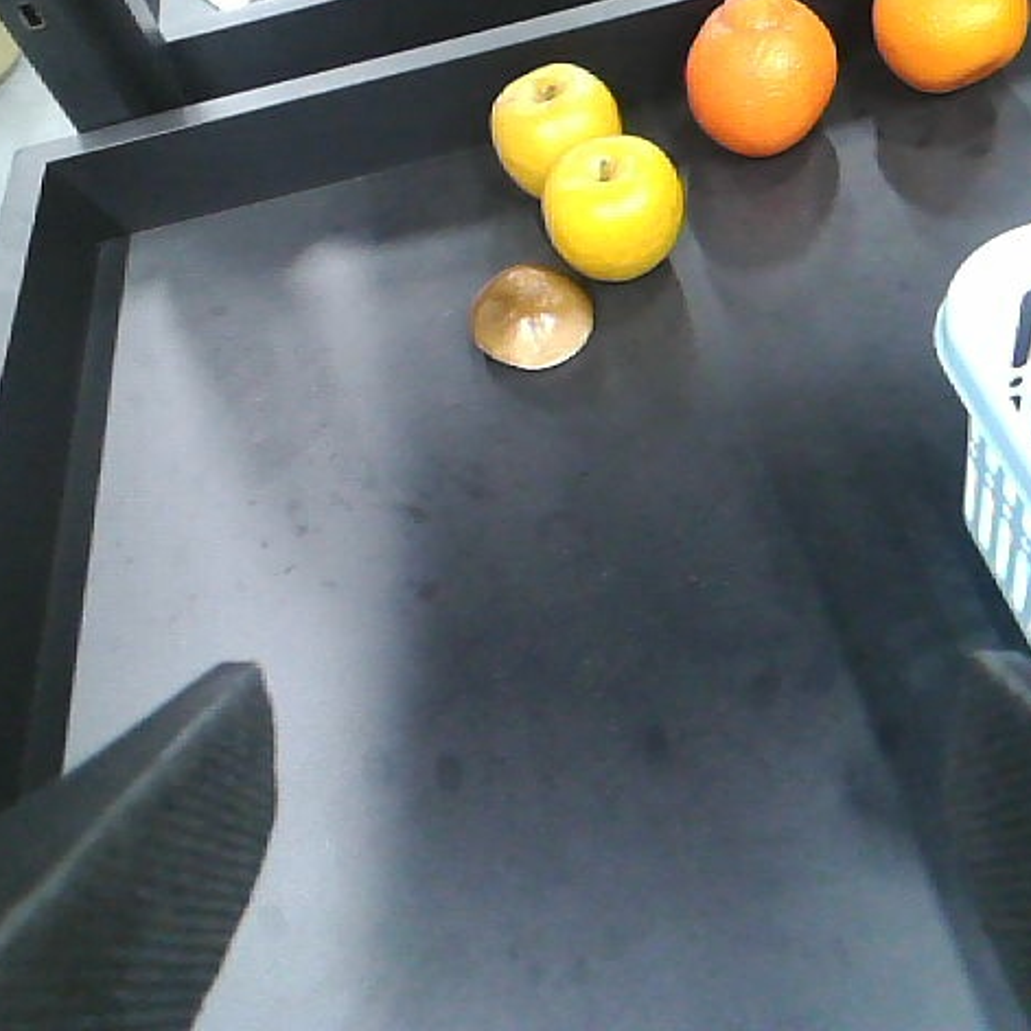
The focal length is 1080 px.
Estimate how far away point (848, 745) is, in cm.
46.3
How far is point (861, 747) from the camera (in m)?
0.462
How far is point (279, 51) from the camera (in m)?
0.767
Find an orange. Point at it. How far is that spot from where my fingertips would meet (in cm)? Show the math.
Where the fingertips would meet: pixel (619, 731), depth ≈ 12.0 cm
Orange: pixel (760, 66), depth ≈ 63.6 cm
Forward = object depth - fingertip depth = 63.6 - 12.0 = 51.6 cm
Right of the fingertips ≈ 8.3 cm
Down from the fingertips ≈ -26.0 cm
Straight-line distance = sqrt(forward^2 + right^2 + down^2) = sqrt(51.6^2 + 8.3^2 + (-26.0)^2) = 58.4 cm
